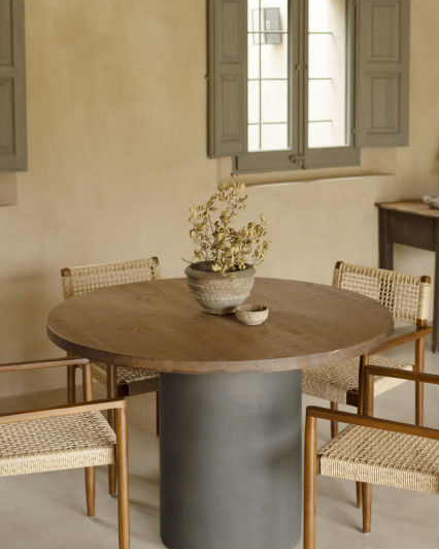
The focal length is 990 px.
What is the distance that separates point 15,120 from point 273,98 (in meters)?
1.77

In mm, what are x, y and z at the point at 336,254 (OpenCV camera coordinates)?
(761, -131, 6431)

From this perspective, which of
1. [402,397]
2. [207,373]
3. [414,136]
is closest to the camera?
[207,373]

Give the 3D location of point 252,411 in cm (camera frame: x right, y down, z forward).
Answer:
(12, 48, 350)

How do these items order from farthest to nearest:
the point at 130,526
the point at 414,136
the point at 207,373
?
the point at 414,136 > the point at 130,526 > the point at 207,373

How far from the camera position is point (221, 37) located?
19.0 ft

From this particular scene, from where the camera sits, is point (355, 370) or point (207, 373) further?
point (355, 370)

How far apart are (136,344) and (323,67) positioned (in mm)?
3603

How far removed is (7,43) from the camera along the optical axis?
17.0 feet

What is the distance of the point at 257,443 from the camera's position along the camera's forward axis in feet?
11.6

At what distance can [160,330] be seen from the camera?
355cm

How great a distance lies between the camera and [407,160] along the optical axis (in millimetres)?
6703

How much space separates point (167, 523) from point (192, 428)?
0.43 meters

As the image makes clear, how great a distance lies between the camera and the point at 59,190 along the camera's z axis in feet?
17.9

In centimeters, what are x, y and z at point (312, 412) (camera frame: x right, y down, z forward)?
(31, 46, 334)

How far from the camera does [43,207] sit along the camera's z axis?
5.42 meters

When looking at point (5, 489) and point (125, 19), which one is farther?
point (125, 19)

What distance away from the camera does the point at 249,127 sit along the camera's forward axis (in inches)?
244

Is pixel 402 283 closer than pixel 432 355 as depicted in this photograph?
Yes

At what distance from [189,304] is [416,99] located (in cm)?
336

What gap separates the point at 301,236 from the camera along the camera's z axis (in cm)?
628

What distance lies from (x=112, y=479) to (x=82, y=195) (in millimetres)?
1889

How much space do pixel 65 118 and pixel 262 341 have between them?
8.13 feet
